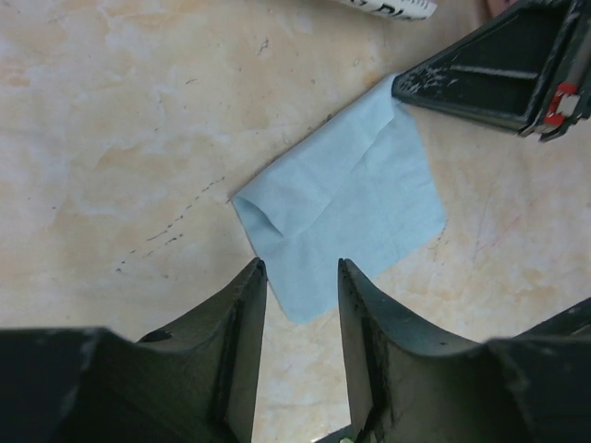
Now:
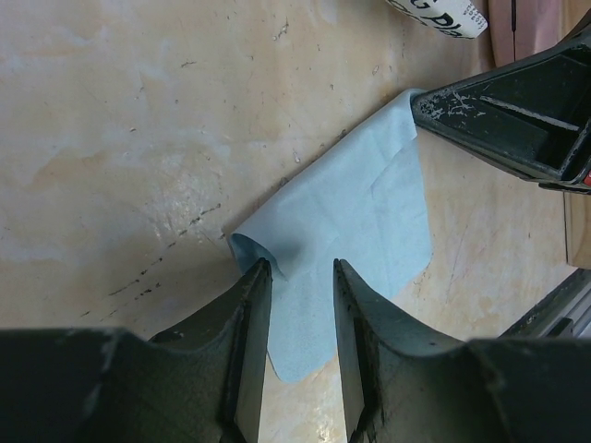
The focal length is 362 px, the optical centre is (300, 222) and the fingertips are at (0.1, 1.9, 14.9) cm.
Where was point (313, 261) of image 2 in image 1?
[309, 221]
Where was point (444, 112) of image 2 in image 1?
[421, 85]
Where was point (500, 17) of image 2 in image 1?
out of view
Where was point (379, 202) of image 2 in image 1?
[374, 172]
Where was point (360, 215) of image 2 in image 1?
[354, 184]
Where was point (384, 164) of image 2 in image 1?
[371, 139]
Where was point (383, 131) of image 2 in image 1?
[366, 111]
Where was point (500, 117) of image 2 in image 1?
[472, 81]
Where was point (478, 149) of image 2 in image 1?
[455, 112]
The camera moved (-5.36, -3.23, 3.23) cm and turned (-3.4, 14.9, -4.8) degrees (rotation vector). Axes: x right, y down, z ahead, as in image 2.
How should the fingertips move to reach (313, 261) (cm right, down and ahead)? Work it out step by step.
In image 1: (309, 221)
Lens distortion: small
Without the rotation = (309, 221) rotated by (3.4, -14.9, 4.8) degrees = (214, 196)
Disparity in x = 214 - 313 = -99 px
Pixels from centre = 214 - 300 = -86 px
Depth = (focal length * move right - pixels from centre * move ahead) / disparity = (362 * (-5.36) - (-86) * 3.23) / (-99) = (-1940.32 - (-277.78)) / (-99) = -1662.54 / (-99) = 16.8 cm
Right of the camera = (x - centre x) * depth / focal length = (313 - 300) * 16.8 / 362 = 0.6 cm
Down from the camera = (y - centre y) * depth / focal length = (261 - 222) * 16.8 / 362 = 1.8 cm
Offset = (right, down, depth) - fingertips = (0.6, 1.8, 16.8) - (0.1, 1.9, 14.9) = (0.5, -0.1, 1.9) cm
Between the fingers? maybe
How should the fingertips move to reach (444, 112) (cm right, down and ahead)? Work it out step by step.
In image 1: (421, 85)
Lens distortion: small
Without the rotation = (421, 85) rotated by (3.4, -14.9, 4.8) degrees = (336, 75)
Disparity in x = 336 - 444 = -108 px
Pixels from centre = 336 - 300 = 36 px
Depth = (focal length * move right - pixels from centre * move ahead) / disparity = (362 * (-5.36) - 36 * 3.23) / (-108) = (-1940.32 - 116.28) / (-108) = -2056.6 / (-108) = 19.0 cm
Right of the camera = (x - centre x) * depth / focal length = (444 - 300) * 19.0 / 362 = 7.6 cm
Down from the camera = (y - centre y) * depth / focal length = (112 - 222) * 19.0 / 362 = -5.8 cm
Offset = (right, down, depth) - fingertips = (7.6, -5.8, 19.0) - (0.1, 1.9, 14.9) = (7.5, -7.7, 4.1) cm
Between the fingers? no
